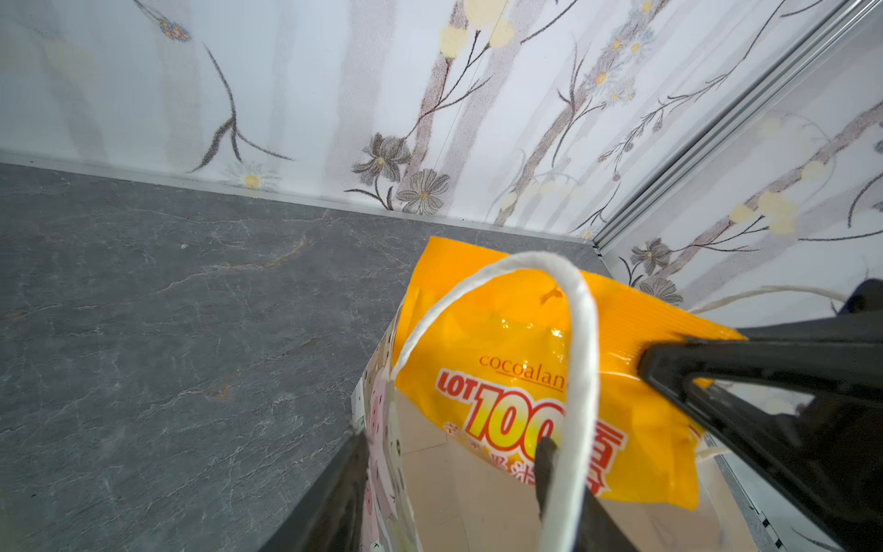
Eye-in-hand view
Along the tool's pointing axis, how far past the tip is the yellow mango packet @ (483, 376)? approximately 39mm
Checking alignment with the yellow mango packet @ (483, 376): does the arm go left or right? right
